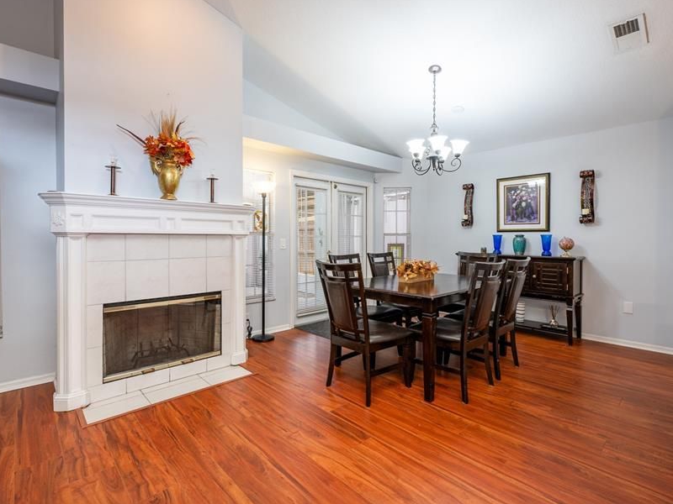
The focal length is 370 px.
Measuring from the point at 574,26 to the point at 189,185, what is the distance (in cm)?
342

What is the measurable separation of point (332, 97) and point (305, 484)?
3.99 meters

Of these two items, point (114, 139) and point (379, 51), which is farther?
point (379, 51)

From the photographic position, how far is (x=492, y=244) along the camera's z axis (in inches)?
205

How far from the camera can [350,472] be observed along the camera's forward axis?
197cm

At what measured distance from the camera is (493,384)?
3084 mm

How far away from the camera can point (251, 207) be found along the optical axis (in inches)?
137

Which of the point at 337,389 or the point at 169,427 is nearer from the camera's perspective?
the point at 169,427

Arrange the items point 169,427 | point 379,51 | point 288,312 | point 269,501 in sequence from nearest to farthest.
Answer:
point 269,501 → point 169,427 → point 379,51 → point 288,312

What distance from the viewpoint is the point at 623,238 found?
422 centimetres

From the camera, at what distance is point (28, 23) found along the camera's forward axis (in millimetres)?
3002

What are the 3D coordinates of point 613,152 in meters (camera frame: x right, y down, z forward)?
(3.20, -1.16, 4.25)

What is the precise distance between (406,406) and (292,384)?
96cm

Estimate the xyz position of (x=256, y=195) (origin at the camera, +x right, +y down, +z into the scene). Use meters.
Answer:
(-1.02, -0.72, 4.56)

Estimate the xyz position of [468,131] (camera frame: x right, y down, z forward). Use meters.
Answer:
(1.73, -1.58, 4.75)

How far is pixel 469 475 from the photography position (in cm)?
195

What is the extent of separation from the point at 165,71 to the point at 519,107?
145 inches

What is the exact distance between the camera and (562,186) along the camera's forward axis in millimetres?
4624

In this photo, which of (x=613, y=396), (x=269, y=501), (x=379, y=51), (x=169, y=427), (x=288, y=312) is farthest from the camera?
(x=288, y=312)

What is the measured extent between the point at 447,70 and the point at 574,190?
2305 millimetres

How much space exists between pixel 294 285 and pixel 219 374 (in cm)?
187

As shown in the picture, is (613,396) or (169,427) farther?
(613,396)

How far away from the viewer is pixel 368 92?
422cm
